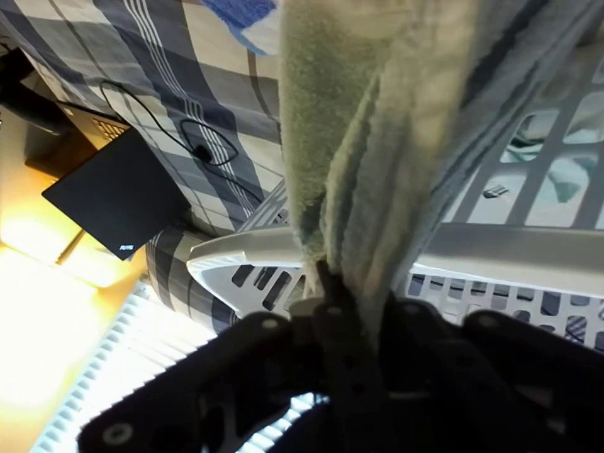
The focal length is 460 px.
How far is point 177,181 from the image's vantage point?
1054 mm

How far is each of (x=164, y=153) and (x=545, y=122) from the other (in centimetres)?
76.3

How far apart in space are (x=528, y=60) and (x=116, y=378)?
72.73 inches

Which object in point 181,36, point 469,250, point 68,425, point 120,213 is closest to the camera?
point 469,250

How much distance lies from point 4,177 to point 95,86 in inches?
48.60

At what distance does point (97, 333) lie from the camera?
1.759 m

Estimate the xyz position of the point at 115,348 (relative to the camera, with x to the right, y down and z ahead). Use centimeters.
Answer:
(-72.0, 47.3, 173.2)

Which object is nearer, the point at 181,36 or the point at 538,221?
the point at 538,221

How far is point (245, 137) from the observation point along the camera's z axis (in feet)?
2.326

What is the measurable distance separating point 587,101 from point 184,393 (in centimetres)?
30.9

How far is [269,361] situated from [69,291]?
6.491 ft

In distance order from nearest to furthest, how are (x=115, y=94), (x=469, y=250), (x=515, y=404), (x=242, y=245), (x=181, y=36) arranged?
(x=515, y=404) < (x=469, y=250) < (x=242, y=245) < (x=181, y=36) < (x=115, y=94)

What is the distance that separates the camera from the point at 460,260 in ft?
0.788

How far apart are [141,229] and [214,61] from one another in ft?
2.088

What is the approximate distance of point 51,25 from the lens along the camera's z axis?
668mm

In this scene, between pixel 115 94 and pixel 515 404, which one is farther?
pixel 115 94

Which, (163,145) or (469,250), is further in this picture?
(163,145)

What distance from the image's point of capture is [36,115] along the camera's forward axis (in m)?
1.303

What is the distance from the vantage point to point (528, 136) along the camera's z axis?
30.2 centimetres

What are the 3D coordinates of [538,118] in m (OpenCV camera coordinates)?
(0.151, -0.069, 0.309)

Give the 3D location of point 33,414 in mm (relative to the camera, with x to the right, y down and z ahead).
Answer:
(-1002, 705, 1653)

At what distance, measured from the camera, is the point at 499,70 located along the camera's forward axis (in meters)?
0.122

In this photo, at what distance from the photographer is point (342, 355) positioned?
0.327ft
